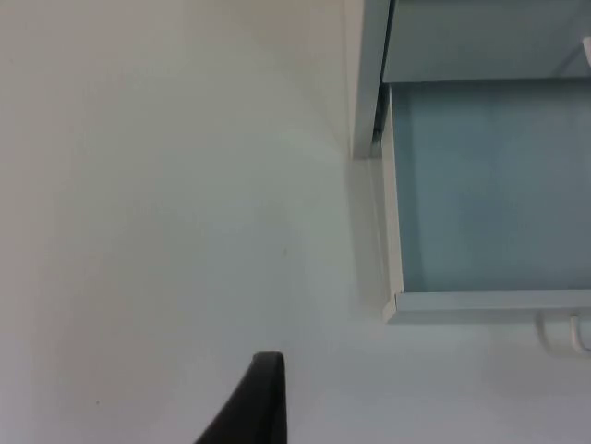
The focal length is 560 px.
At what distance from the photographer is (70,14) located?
22.86 inches

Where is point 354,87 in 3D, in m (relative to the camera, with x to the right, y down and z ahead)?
(0.041, -0.107, 0.420)

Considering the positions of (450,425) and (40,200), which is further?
(40,200)

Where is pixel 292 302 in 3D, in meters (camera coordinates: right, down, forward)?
(-0.005, 0.054, 0.441)

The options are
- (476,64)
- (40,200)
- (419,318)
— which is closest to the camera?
(476,64)

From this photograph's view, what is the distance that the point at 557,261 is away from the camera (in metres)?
0.441

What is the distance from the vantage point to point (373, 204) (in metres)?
0.473

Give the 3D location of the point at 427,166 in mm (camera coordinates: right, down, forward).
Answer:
(106, -54, 469)

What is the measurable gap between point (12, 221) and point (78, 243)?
0.211 ft

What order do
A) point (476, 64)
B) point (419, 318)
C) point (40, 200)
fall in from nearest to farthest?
1. point (476, 64)
2. point (419, 318)
3. point (40, 200)

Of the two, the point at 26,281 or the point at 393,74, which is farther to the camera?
the point at 26,281

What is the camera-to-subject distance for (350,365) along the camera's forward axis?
0.418 meters

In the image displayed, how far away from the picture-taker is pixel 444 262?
444mm

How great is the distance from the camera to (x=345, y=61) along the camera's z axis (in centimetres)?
53.5

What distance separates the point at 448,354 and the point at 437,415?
0.145ft

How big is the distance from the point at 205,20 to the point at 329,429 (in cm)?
40.3

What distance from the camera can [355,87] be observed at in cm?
41.1

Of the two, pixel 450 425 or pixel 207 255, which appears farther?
pixel 207 255

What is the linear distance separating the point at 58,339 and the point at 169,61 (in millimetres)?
276

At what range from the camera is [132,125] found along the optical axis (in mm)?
519

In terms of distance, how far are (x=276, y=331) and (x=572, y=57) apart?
279 millimetres

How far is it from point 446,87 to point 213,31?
0.768 feet

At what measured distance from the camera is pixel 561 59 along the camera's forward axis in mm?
375
